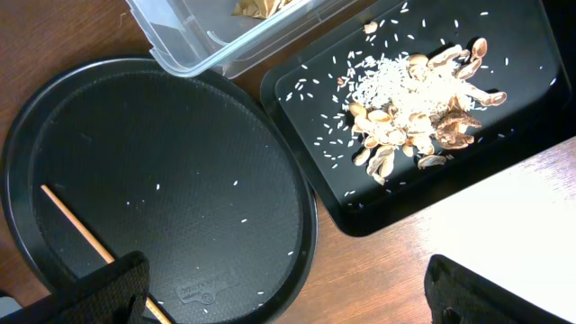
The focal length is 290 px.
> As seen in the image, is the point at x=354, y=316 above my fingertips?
No.
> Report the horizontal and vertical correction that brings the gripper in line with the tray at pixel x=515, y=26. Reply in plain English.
You point straight at the tray at pixel x=515, y=26 after moving 8 in right and 3 in up.
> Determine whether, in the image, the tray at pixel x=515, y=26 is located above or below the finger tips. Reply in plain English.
The tray at pixel x=515, y=26 appears above the finger tips in the image.
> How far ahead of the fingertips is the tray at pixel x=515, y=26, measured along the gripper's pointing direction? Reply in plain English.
The along-axis distance from the fingertips to the tray at pixel x=515, y=26 works out to 9 in.
